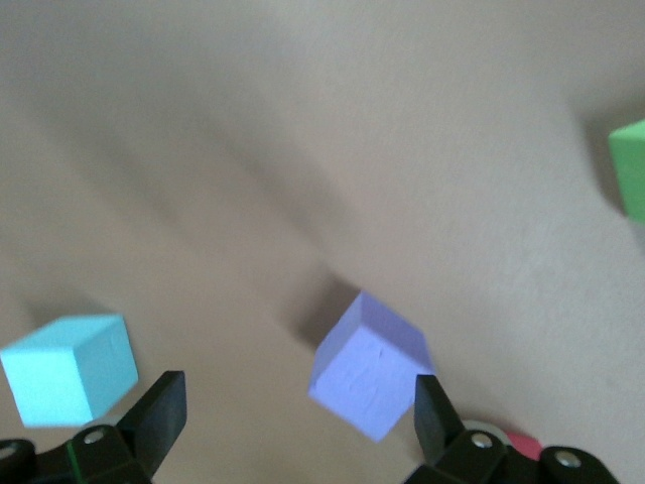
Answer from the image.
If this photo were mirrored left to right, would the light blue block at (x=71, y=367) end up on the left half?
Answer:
no
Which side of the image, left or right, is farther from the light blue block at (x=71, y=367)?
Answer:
right
